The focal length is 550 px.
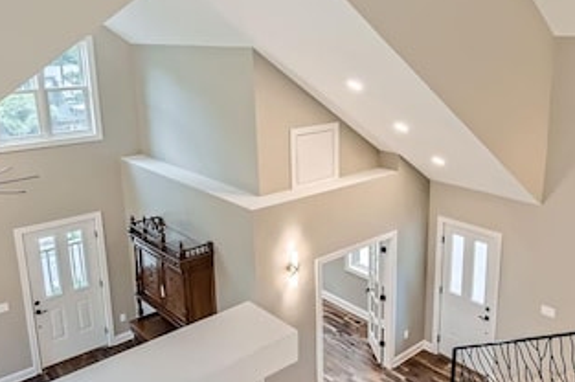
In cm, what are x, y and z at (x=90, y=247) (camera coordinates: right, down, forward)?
(-259, 76, 782)

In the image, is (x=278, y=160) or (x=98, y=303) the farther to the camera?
(x=98, y=303)

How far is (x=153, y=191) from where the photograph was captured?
23.7 feet

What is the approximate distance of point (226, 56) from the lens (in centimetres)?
565

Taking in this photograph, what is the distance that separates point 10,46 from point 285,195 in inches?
148

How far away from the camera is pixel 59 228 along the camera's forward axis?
7.50 meters

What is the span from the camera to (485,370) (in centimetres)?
698

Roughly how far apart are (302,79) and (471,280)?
11.3ft

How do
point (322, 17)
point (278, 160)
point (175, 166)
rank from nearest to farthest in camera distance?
point (322, 17)
point (278, 160)
point (175, 166)

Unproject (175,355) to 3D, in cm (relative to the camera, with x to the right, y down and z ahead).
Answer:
(-74, 112, 387)

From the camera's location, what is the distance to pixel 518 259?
6.18m

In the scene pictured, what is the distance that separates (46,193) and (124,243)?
1257 mm

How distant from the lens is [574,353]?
18.9ft

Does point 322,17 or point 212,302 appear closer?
point 322,17

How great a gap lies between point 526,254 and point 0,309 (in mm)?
6366

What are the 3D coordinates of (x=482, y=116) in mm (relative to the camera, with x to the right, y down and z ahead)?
(1731, -658, 4731)

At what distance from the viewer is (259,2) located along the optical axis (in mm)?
4105

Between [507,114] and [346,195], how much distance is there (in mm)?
2040

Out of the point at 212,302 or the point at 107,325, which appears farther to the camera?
the point at 107,325

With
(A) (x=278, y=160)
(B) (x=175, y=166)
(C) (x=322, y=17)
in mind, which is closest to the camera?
(C) (x=322, y=17)

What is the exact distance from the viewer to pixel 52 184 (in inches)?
286

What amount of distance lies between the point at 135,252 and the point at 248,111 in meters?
3.04

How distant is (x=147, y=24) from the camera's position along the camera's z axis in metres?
6.22
